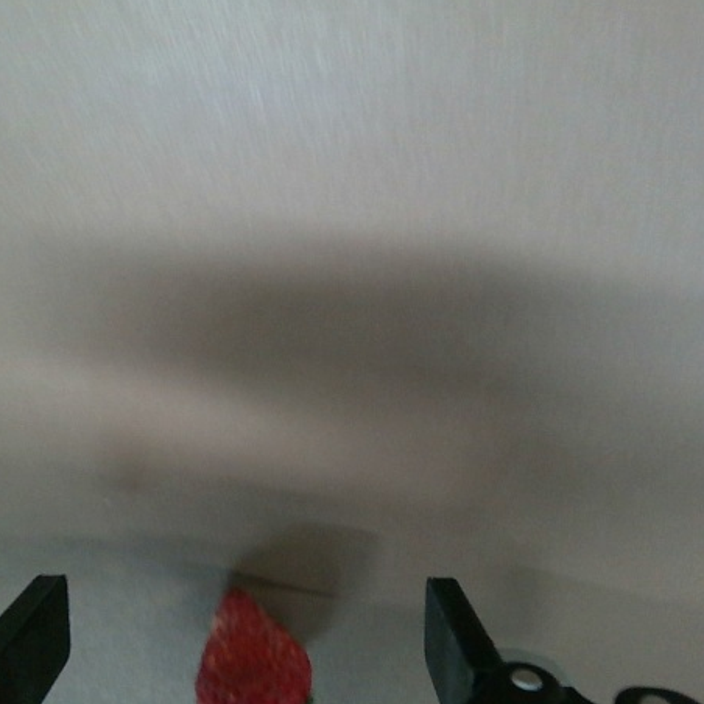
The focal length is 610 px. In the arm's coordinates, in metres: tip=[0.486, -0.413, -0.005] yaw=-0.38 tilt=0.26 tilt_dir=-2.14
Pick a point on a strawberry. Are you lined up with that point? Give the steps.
Strawberry: pixel (253, 682)
Spot straight below the gripper: (248, 590)
Offset right in the picture ≈ 0.003 m
Offset up in the picture ≈ -0.008 m
Picture right, in the arm's axes = (cos(yaw), sin(yaw)) = (cos(-0.38), sin(-0.38)) = (0.929, -0.371)
Picture up, in the arm's axes = (-sin(yaw), cos(yaw)) = (0.371, 0.929)
Move = offset right × picture right + offset up × picture up = 0.003 × (0.929, -0.371) + (-0.008) × (0.371, 0.929) = (0.000, -0.009) m
New position = tip + move = (0.486, -0.413) + (0.000, -0.009) = (0.486, -0.422) m
Distance to move = √(0.000² + (-0.009)²) = 0.009 m
Lined up (within 0.02 m)? 0.009 < 0.02, so yes
